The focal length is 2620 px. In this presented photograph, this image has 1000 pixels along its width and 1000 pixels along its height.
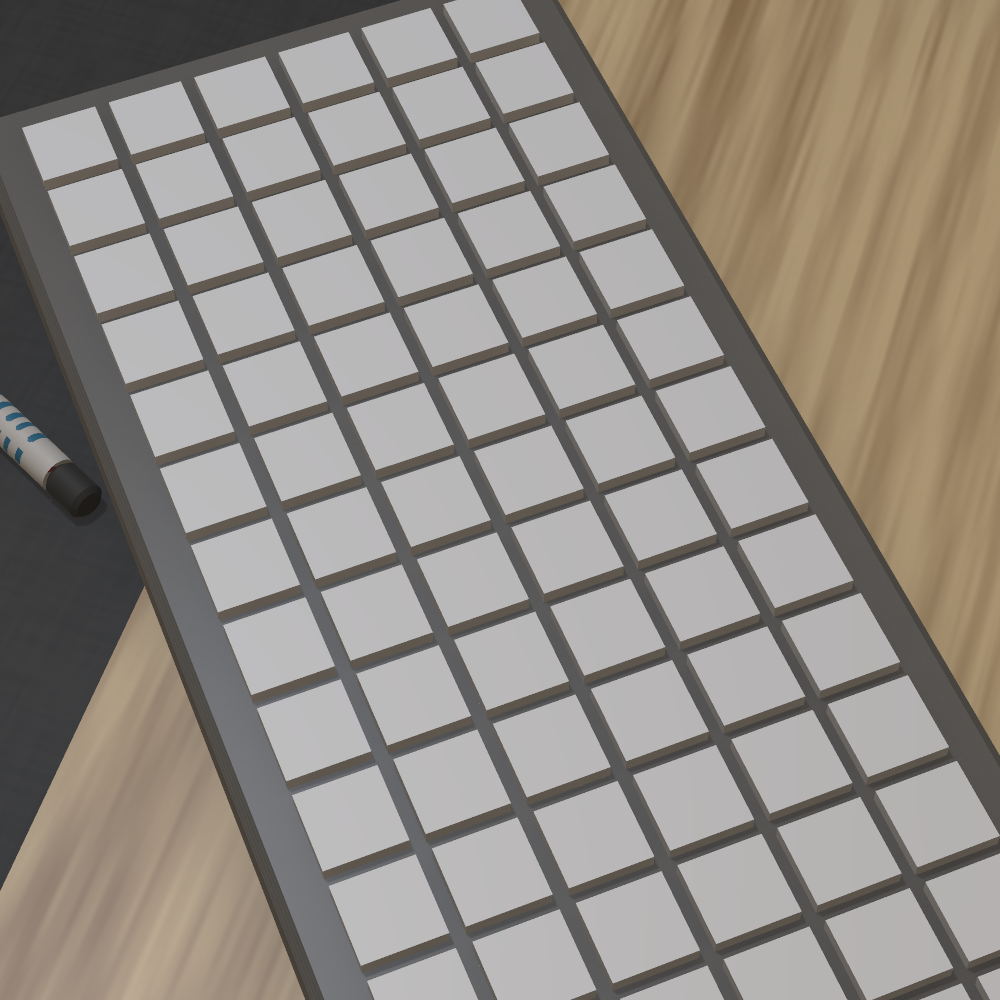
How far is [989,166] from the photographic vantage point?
56.5 cm

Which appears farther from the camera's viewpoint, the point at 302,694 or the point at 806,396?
the point at 806,396

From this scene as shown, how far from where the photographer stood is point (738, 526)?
1.613 feet

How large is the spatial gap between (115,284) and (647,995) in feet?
0.61

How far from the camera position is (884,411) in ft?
1.73

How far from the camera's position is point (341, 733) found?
1.533 feet

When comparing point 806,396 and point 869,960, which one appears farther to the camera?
point 806,396

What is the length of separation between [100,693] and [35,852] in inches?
1.35

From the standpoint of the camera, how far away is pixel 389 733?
467mm

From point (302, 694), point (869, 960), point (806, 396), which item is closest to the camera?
point (869, 960)

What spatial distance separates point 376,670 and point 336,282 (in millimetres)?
91

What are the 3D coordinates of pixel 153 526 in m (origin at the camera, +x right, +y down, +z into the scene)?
(-0.066, 0.005, 0.497)

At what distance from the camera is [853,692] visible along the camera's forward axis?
0.47 m

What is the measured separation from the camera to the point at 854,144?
0.57 meters

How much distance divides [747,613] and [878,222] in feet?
0.38

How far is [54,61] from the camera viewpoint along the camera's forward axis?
1.930 ft

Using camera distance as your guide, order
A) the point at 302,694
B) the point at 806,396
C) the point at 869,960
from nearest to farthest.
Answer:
1. the point at 869,960
2. the point at 302,694
3. the point at 806,396

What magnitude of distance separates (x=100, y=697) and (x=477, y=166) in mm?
137

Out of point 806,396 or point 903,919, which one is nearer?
point 903,919

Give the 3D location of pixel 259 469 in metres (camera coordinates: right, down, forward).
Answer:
(-0.046, -0.006, 0.504)

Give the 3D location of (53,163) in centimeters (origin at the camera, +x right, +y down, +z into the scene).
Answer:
(-9.3, -7.0, 54.5)

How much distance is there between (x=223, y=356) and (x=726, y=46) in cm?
14.5

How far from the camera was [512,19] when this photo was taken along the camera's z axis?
0.57m
